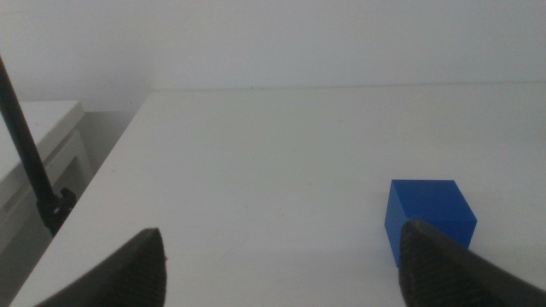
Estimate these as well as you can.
Query: For alignment with the black rod at [31, 162], would you move the gripper left or right?
Result: Looks like left.
Query: remaining fingertip advance to the black rod at [31, 162]?
Result: Around 29.6 centimeters to go.
